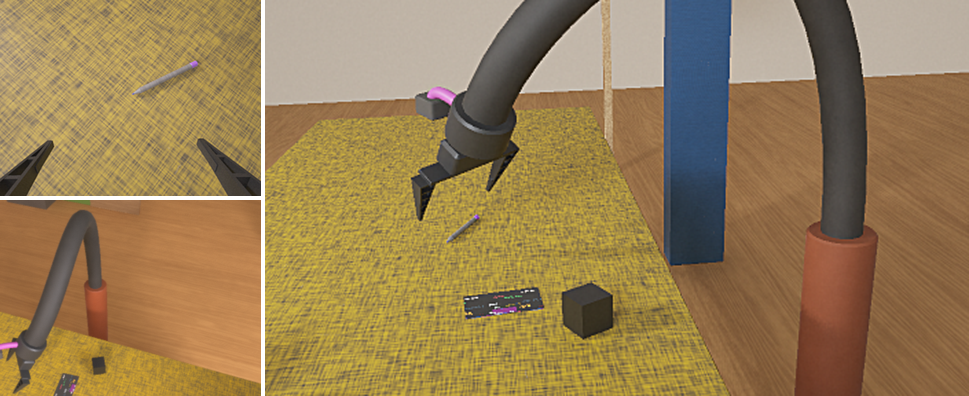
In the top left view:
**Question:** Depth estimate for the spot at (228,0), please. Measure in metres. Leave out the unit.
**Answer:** 0.23

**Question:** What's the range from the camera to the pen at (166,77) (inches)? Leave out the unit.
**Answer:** 8

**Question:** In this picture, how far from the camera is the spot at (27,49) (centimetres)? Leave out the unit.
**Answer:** 18

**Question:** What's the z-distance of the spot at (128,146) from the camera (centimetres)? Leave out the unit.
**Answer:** 18

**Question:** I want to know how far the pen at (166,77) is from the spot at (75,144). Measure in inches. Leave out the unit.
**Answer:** 5

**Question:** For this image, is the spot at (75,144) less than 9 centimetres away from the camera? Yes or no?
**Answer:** no

